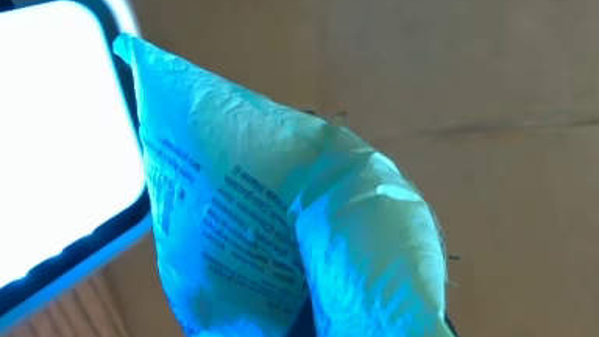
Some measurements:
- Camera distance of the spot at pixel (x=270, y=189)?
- approx. 9.4 cm
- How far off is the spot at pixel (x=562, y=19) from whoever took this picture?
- approx. 17.7 cm
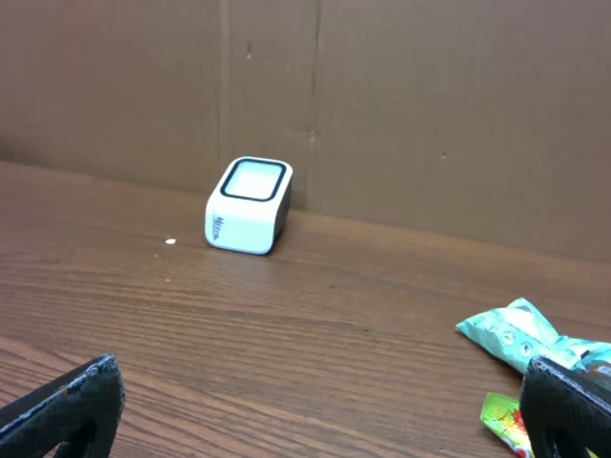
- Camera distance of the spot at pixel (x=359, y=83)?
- approx. 57.7 cm
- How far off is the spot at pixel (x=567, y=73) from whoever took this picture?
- approx. 49.9 cm
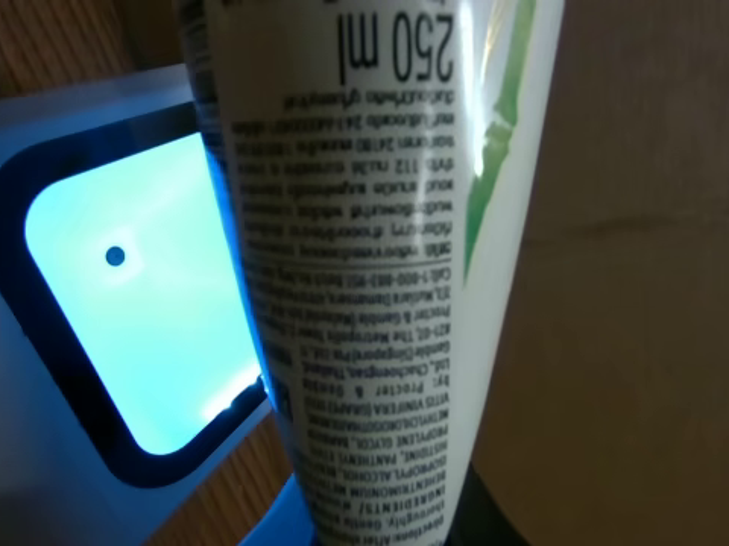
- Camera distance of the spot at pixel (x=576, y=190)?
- approx. 21.0 cm
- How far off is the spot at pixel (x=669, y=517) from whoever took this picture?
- approx. 26.4 cm
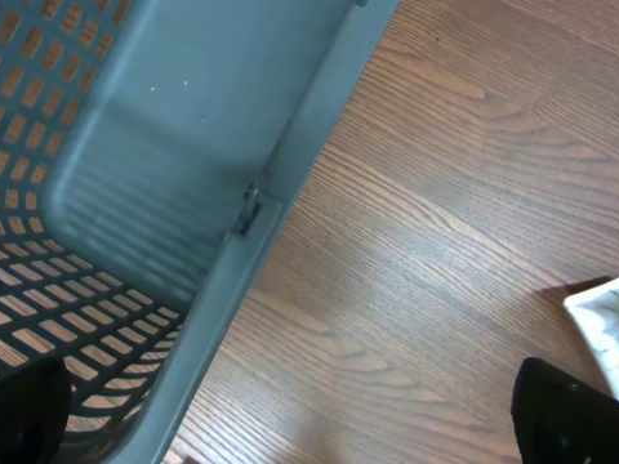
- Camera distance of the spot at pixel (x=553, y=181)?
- approx. 42.2 cm
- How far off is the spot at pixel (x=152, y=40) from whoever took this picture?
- approx. 44.8 cm
